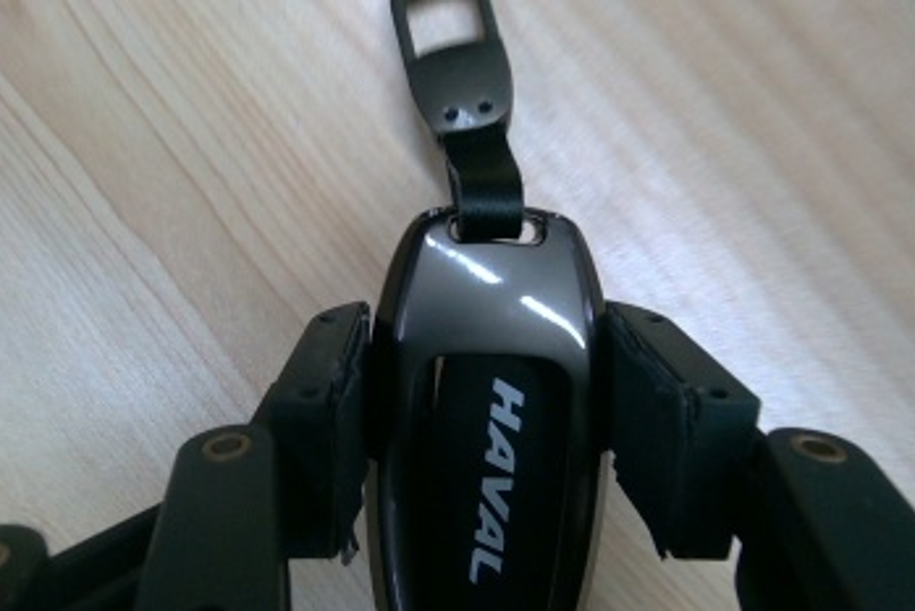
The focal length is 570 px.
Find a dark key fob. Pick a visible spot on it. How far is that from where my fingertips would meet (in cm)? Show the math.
Where the fingertips would meet: pixel (482, 347), depth ≈ 11.2 cm
Dark key fob: pixel (486, 486), depth ≈ 8.4 cm
Ahead = object depth - fingertip depth = 8.4 - 11.2 = -2.8 cm
Right of the fingertips ≈ -0.2 cm
Down from the fingertips ≈ 1.9 cm
Straight-line distance = √(ahead² + right² + down²) = √((-2.8)² + (-0.2)² + 1.9²) = 3.4 cm
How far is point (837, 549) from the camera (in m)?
0.051
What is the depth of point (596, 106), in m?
0.126
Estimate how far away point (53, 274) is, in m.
0.133
